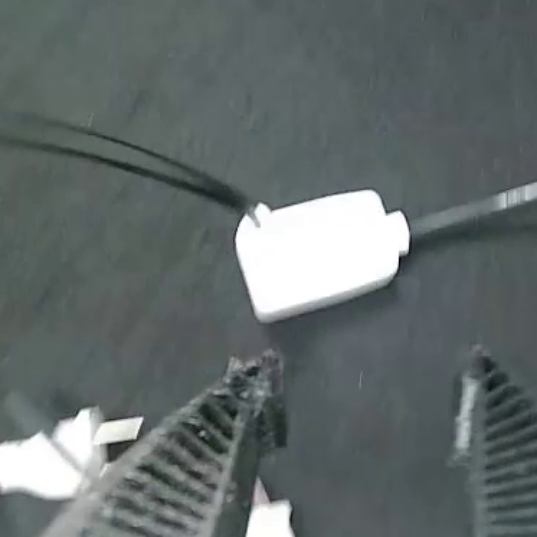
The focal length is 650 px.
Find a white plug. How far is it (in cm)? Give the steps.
Position in the image: (313, 254)
Endpoints: (242, 270), (406, 224)
Size in the image = √((406 − 242)² + (270 − 224)²) = 170 px
Real size ≈ 5.7 cm
Depth = focal length × real size / size in the image = 650 × 5.7 / 170 = 21.8 cm
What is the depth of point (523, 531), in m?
0.085
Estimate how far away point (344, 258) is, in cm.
20.5
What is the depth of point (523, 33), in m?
0.254
